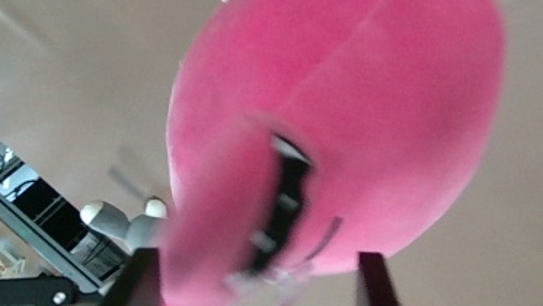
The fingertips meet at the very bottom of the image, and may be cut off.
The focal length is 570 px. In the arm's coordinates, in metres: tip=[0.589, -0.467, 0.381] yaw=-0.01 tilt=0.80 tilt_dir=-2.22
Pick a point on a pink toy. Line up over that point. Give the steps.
Pink toy: pixel (357, 53)
Where the gripper would land: (355, 160)
Gap right in the picture ≈ -0.015 m
Gap up in the picture ≈ 0.024 m
Picture right, in the arm's axes = (cos(yaw), sin(yaw)) = (cos(-0.01), sin(-0.01)) = (1.000, -0.010)
Picture up, in the arm's axes = (-sin(yaw), cos(yaw)) = (0.010, 1.000)
Move = gap right · picture right + gap up · picture up = -0.015 · (1.000, -0.010) + 0.024 · (0.010, 1.000) = (-0.015, 0.024) m
Target = tip + move = (0.589, -0.467) + (-0.015, 0.024) = (0.574, -0.443) m
Distance to move = √((-0.015)² + 0.024²) = 0.028 m
Already lined up (within 0.02 m)? 0.028 ≥ 0.02, so no
